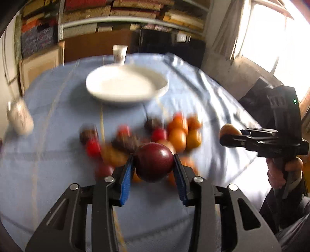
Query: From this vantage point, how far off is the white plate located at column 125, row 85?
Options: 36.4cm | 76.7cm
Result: 36.4cm
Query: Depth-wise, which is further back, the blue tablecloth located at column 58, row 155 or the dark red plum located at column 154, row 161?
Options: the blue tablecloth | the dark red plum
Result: the blue tablecloth
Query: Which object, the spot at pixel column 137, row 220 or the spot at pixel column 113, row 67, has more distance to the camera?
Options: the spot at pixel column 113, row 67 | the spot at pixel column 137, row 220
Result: the spot at pixel column 113, row 67
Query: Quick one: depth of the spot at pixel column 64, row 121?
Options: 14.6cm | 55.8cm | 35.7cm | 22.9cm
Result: 22.9cm
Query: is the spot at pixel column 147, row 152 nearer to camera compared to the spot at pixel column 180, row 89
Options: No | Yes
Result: Yes
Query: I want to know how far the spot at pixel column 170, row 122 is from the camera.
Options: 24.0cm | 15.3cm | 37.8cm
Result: 24.0cm
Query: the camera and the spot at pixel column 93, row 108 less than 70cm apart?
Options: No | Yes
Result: Yes
